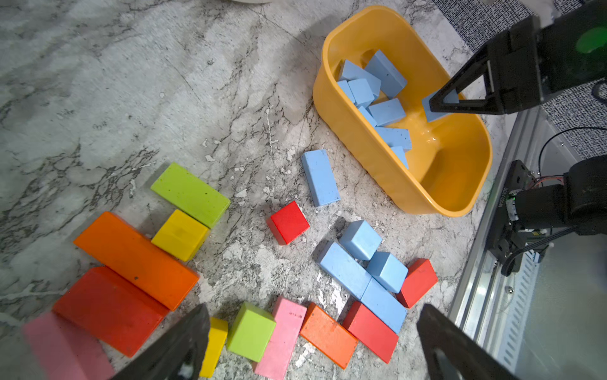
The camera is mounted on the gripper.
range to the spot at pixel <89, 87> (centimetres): 18.8
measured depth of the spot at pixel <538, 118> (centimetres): 47.3
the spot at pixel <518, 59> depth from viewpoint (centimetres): 17.1
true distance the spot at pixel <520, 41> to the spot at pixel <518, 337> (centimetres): 37.8
